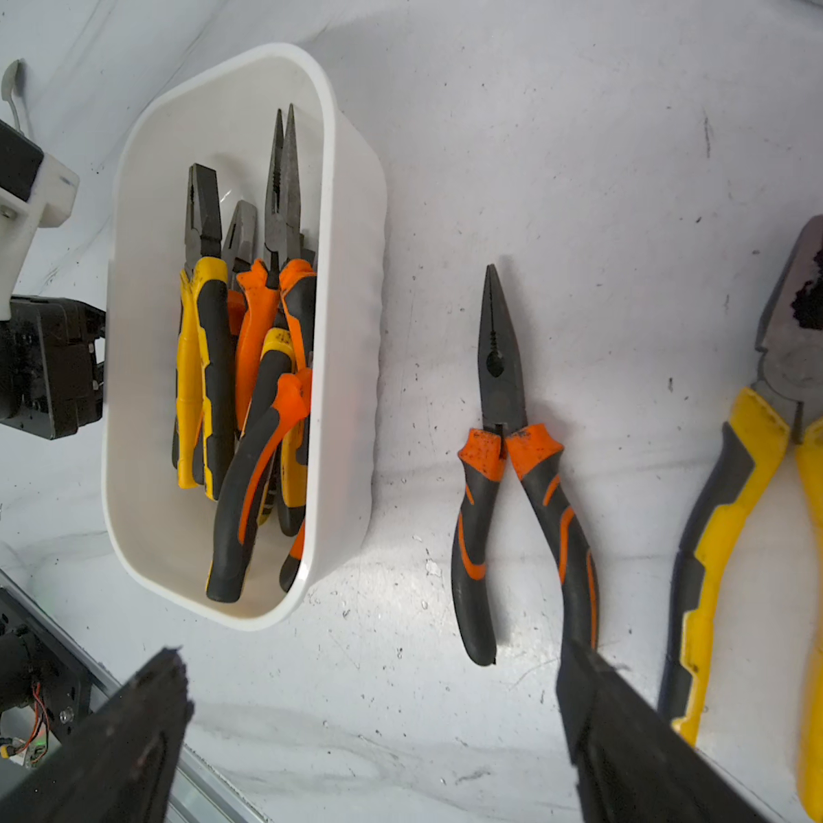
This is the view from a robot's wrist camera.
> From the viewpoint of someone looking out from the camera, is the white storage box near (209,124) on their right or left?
Left
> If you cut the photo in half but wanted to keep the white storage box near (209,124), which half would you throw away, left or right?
Right
